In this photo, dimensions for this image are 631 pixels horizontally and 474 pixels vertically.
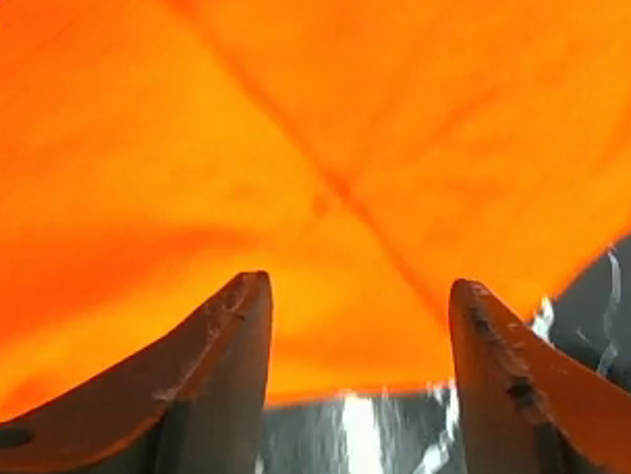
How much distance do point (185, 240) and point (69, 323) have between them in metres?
0.04

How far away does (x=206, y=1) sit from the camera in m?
0.22

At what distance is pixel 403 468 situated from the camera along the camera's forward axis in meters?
0.33

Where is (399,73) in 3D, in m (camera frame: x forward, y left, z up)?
(0.257, -0.027, 0.052)

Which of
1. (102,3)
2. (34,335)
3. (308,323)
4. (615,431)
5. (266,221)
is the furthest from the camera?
(308,323)

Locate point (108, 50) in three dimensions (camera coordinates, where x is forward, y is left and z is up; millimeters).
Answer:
(208, 52, 47)

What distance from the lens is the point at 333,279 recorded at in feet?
0.88

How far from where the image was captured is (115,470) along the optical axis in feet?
0.23

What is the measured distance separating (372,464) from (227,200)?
0.14 meters

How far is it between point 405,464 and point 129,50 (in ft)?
0.67

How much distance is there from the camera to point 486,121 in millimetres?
282

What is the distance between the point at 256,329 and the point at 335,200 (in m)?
0.12

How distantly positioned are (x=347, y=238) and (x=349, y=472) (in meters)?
0.10

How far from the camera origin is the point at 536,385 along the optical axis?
0.10 metres

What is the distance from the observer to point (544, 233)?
319 millimetres

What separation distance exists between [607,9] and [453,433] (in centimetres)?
18.1

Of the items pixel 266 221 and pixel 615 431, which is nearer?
pixel 615 431

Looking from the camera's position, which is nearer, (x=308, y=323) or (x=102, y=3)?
(x=102, y=3)

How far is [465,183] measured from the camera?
28.8 cm

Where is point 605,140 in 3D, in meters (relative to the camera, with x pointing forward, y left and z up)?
(0.314, -0.116, 0.038)

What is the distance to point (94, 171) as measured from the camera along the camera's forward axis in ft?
0.71

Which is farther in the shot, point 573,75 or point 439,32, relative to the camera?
point 573,75

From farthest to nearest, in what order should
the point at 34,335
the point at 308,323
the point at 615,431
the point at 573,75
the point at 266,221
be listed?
1. the point at 573,75
2. the point at 308,323
3. the point at 266,221
4. the point at 34,335
5. the point at 615,431
